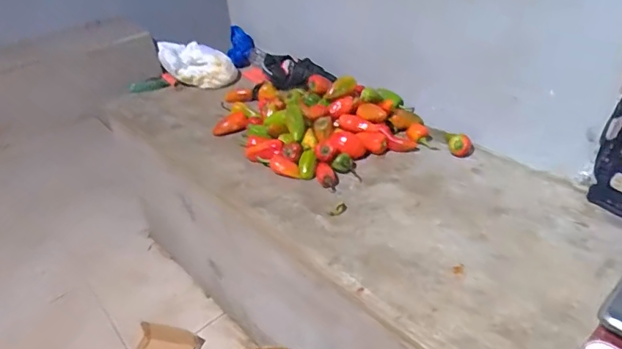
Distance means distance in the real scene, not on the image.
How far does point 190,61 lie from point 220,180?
45.0cm

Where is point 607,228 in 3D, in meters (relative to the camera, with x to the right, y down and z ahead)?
(0.466, 0.085, 0.741)

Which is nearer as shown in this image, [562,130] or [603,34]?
[603,34]

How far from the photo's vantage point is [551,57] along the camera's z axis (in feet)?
2.538

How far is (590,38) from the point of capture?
732 millimetres

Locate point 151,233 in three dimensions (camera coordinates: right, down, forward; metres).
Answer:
(-0.491, 0.182, 1.450)

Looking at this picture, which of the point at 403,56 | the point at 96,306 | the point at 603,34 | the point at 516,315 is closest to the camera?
the point at 516,315

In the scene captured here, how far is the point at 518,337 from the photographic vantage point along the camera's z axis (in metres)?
0.599

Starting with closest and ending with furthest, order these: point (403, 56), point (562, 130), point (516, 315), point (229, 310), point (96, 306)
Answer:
point (516, 315) < point (562, 130) < point (403, 56) < point (229, 310) < point (96, 306)

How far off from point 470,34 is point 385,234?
422 millimetres

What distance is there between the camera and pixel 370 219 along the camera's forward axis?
2.606 feet

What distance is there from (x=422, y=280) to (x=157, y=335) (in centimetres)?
80.1

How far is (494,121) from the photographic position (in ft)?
2.883

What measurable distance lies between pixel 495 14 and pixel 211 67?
0.724 metres

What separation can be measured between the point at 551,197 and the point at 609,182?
0.313 feet

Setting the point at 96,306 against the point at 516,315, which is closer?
the point at 516,315

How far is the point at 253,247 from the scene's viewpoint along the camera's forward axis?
957mm

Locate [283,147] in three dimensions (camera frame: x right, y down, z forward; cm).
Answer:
(-5.5, -5.5, 94.5)

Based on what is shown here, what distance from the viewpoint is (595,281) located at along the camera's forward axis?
66.4 cm

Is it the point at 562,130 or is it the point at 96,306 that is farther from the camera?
the point at 96,306

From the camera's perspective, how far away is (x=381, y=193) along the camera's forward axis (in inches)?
33.70

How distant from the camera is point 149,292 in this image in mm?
1447

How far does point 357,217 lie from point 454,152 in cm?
26.0
